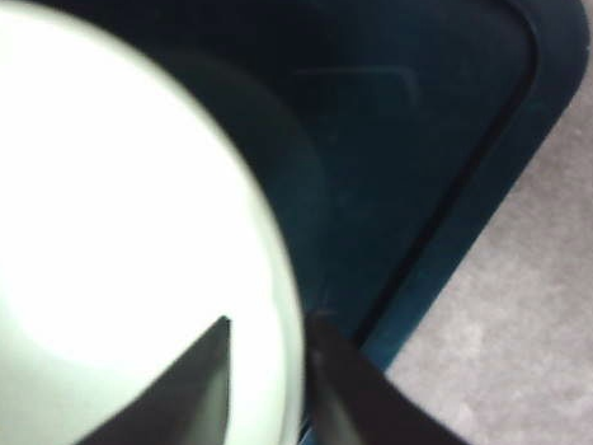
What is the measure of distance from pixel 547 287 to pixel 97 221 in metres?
0.122

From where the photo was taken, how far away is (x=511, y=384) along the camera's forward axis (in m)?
0.167

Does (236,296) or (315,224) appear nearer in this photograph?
(236,296)

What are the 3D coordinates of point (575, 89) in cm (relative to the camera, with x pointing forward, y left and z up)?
(14.2, -6.7, 3.2)

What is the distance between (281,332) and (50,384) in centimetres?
9.0

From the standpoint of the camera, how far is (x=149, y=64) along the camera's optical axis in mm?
149

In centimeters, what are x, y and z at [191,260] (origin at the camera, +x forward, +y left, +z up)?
(14.6, 2.7, -1.0)

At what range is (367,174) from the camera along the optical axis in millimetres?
153

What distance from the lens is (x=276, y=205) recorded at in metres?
0.158

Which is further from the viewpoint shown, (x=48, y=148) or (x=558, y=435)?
(x=558, y=435)

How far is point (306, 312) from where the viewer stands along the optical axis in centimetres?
16.3

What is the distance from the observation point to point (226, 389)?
110mm

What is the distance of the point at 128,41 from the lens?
0.151m

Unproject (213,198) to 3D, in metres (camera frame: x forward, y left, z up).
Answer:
(0.135, 0.020, 0.006)

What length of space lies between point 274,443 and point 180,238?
0.056 metres

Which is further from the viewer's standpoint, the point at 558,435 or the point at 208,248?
the point at 558,435

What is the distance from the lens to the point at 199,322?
15.0cm

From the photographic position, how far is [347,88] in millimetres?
149

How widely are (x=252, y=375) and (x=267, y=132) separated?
63 millimetres

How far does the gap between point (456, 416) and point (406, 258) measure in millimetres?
50

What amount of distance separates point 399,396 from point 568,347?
0.093 meters
